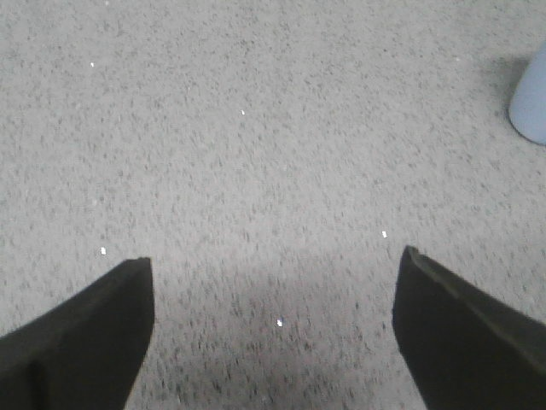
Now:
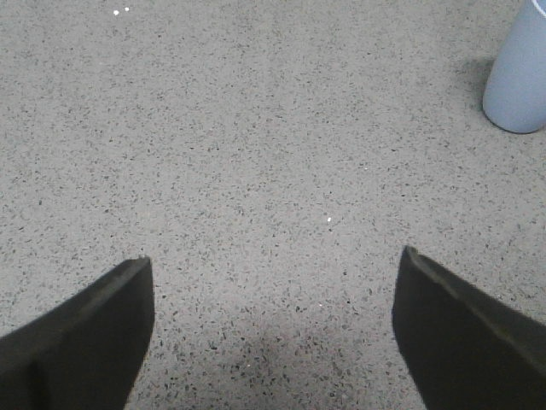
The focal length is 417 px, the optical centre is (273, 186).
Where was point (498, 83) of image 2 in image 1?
[529, 93]
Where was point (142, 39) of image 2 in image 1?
[136, 35]
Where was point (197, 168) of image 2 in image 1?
[199, 188]
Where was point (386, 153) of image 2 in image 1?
[403, 169]
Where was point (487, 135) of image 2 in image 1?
[513, 147]
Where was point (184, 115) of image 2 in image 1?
[184, 126]
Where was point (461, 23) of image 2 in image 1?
[487, 13]
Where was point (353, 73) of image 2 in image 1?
[368, 74]
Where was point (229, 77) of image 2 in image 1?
[232, 80]
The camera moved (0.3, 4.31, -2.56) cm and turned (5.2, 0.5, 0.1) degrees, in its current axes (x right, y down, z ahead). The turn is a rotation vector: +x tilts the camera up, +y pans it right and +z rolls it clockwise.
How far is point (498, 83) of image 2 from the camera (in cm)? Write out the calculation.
In image 1: (529, 93)
Lens distortion: small
Corrected for the turn = (529, 93) rotated by (-5.2, -0.5, -0.1) degrees = (520, 132)
Shift in y = 132 - 83 = 49 px
Pixels from centre = 132 - 186 = -54 px
Depth = (focal length · move down - pixels from centre · move ahead) / shift = (417 · 4.31 - (-54) · (-2.56)) / 49 = (1797.27 - 138.24) / 49 = 1659.03 / 49 = 33.9 cm
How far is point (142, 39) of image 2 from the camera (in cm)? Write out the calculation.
In image 1: (136, 35)
Lens distortion: small
Corrected for the turn = (136, 35) rotated by (-5.2, -0.5, -0.1) degrees = (136, 76)
Shift in y = 76 - 39 = 37 px
Pixels from centre = 76 - 186 = -110 px
Depth = (focal length · move down - pixels from centre · move ahead) / shift = (417 · 4.31 - (-110) · (-2.56)) / 37 = (1797.27 - 281.6) / 37 = 1515.67 / 37 = 41.0 cm
